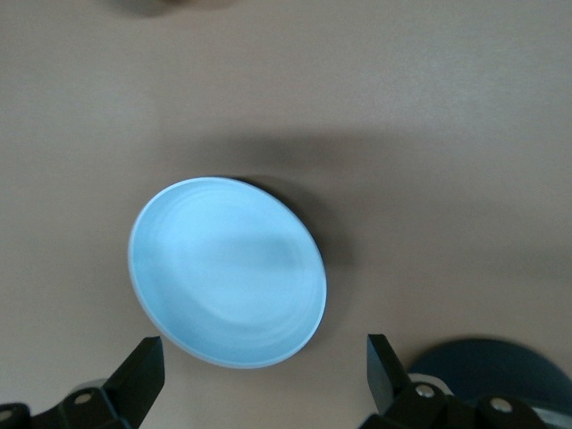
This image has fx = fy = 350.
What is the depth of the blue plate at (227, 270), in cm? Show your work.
Actual size ≈ 19.6 cm
Edges: (153, 198), (301, 346)
Size in pixels = √((301 - 153)² + (346 - 198)²) = 209 px
Distance from the camera = focal length · actual size / size in pixels = 350 · 19.6 / 209 = 32.8 cm
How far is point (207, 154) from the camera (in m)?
0.327
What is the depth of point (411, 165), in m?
0.284
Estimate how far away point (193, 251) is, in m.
0.353
